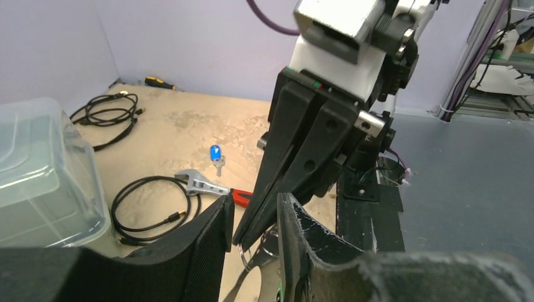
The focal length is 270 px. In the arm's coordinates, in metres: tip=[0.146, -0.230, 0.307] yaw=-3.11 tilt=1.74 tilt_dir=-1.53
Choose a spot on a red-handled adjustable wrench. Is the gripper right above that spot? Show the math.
Red-handled adjustable wrench: pixel (204, 185)
Going straight down, the gripper lands: below the picture
Gap right in the picture ≈ -0.119 m
Gap up in the picture ≈ 0.275 m
Picture right, in the arm's axes = (cos(yaw), sin(yaw)) = (cos(-3.11), sin(-3.11)) = (-1.000, -0.032)
Picture up, in the arm's axes = (-sin(yaw), cos(yaw)) = (0.032, -1.000)
Move = gap right × picture right + gap up × picture up = -0.119 × (-1.000, -0.032) + 0.275 × (0.032, -1.000) = (0.128, -0.271) m
Goal = tip + move = (0.146, -0.230) + (0.128, -0.271) = (0.274, -0.501) m
Distance to move = √(0.128² + (-0.271)²) = 0.300 m
Lined up (within 0.02 m)? 0.300 ≥ 0.02, so no
